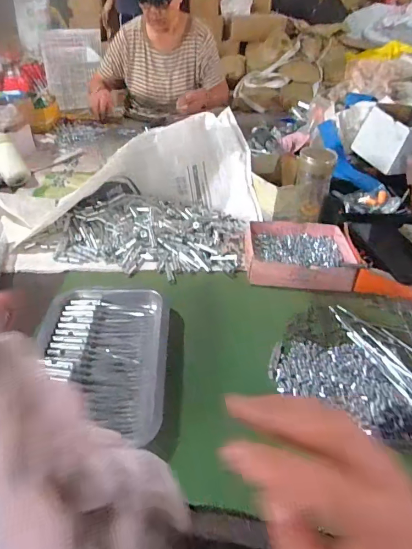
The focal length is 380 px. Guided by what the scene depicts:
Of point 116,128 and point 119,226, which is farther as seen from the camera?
point 116,128

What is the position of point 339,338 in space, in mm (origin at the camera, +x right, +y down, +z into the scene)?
(194, 88, 623)

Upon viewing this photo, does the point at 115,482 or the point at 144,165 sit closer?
the point at 115,482

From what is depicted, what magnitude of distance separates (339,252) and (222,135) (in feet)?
1.10

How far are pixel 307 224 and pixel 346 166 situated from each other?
17.8cm

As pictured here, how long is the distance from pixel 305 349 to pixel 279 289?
11.9 centimetres

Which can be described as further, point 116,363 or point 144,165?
point 144,165

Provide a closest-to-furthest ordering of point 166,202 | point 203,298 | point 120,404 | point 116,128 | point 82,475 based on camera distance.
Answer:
point 82,475, point 120,404, point 203,298, point 166,202, point 116,128

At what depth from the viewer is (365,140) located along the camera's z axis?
2.725 feet

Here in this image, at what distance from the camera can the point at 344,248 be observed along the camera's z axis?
29.19 inches

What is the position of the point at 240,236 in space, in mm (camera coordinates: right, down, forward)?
(65, -82, 788)

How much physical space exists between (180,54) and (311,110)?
629 mm

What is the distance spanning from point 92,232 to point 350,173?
21.97 inches

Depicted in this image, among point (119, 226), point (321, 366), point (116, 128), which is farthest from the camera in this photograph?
point (116, 128)

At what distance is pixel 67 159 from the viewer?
106.0 cm

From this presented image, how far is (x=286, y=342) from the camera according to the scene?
605 mm

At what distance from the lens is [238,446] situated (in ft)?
0.66

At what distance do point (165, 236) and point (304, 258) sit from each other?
0.861 feet

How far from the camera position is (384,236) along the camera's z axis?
2.440ft

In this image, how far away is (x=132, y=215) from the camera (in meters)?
0.80

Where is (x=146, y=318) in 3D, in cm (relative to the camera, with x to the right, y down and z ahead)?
(-9.9, 6.5, 62.4)

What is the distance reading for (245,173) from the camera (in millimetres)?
835

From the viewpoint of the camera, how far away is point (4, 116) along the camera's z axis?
0.93 m
